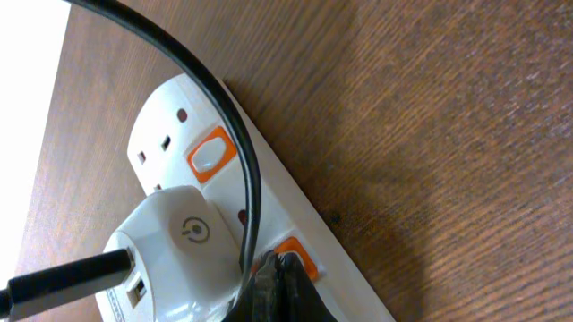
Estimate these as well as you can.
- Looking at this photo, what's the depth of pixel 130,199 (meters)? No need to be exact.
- 0.22 m
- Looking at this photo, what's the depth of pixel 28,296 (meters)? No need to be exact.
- 0.07 m
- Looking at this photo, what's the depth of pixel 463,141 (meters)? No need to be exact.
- 0.09 m
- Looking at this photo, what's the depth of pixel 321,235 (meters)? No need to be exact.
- 0.11 m
